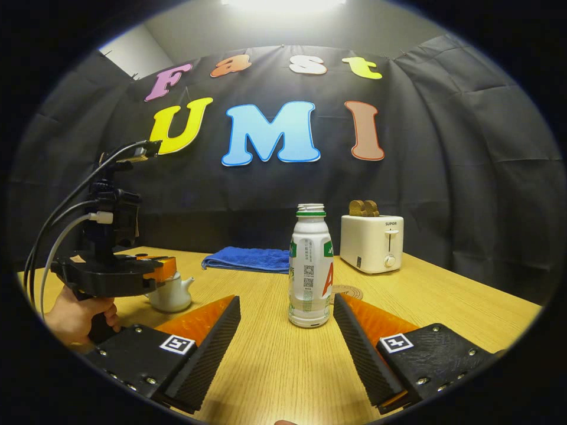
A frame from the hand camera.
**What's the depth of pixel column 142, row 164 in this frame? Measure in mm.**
750 mm, roughly.

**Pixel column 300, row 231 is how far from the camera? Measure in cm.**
Somewhere near 24.4 cm.

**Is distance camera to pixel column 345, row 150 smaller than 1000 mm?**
yes

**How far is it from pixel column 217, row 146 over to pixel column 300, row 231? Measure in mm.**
Around 618 mm, point to point.

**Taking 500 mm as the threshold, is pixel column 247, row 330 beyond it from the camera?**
no

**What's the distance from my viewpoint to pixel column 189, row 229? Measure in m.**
That's 0.740 m.

